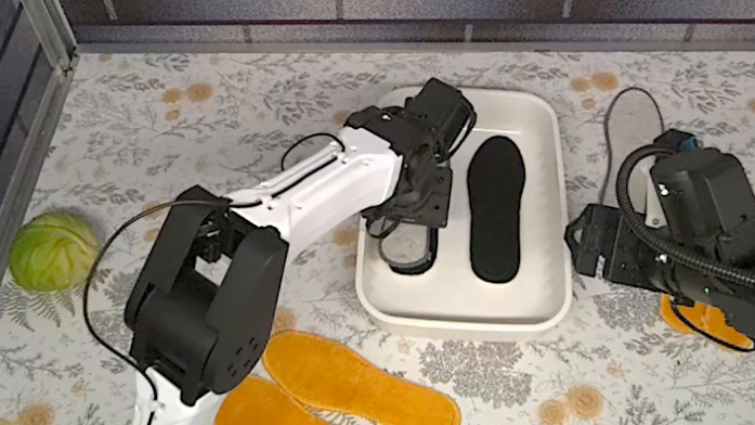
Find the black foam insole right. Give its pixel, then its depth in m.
(497, 168), 1.080 m
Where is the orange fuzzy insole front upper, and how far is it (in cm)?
(314, 372), 89.9 cm
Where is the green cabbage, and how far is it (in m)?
(55, 249), 0.917 m
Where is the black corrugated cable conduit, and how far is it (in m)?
(723, 286), 0.578 m
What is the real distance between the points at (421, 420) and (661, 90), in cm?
61.9
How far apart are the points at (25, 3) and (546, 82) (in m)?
0.79
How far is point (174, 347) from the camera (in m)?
0.56
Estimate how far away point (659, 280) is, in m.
0.68
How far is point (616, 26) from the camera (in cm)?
126.9
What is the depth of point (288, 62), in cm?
121.9
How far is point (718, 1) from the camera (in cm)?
121.7
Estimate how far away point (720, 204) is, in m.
0.58
